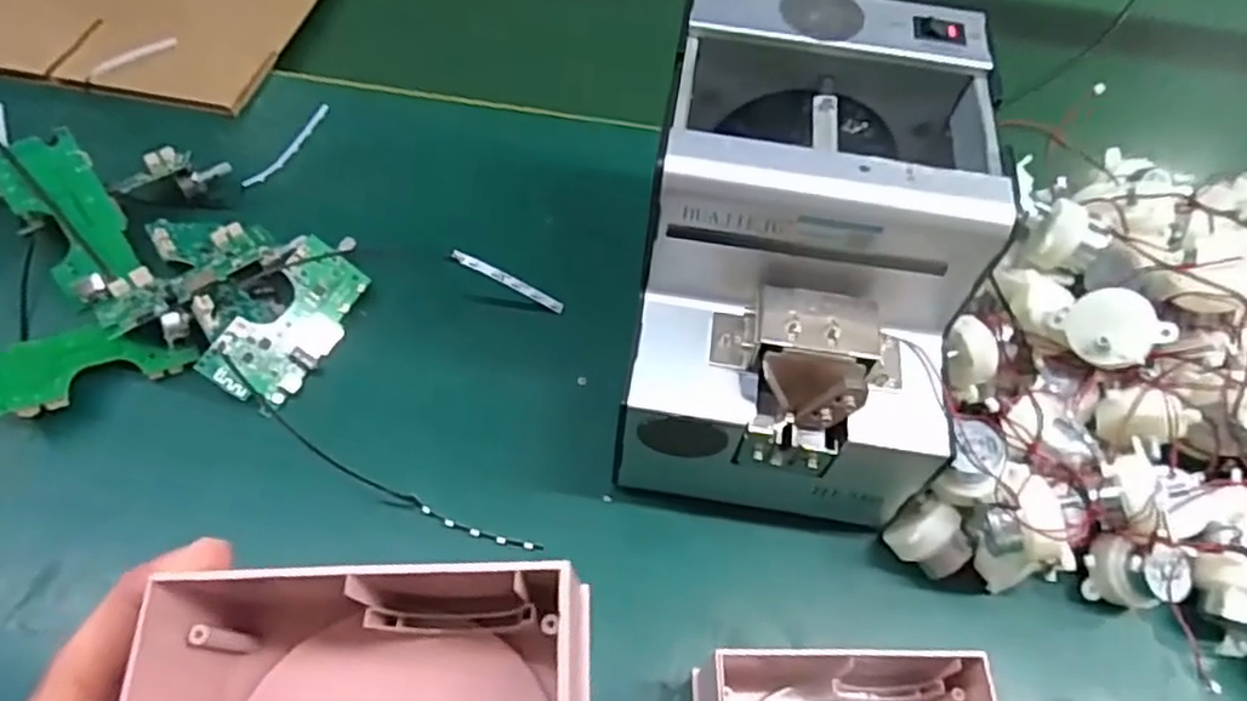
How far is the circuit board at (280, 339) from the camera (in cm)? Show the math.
Edge pixels: (345, 257), (228, 393)
Physical size ≈ 8.7 cm
Size in the image = √((345 - 228)² + (393 - 257)²) = 179 px
Focal length ≈ 780 px
Depth = focal length × physical size / size in the image = 780 × 8.7 / 179 = 37.9 cm
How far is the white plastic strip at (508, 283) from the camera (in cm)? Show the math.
Edge pixels: (451, 252), (563, 309)
Physical size ≈ 6.4 cm
Size in the image = √((563 - 451)² + (309 - 252)²) = 126 px
Depth = focal length × physical size / size in the image = 780 × 6.4 / 126 = 39.6 cm
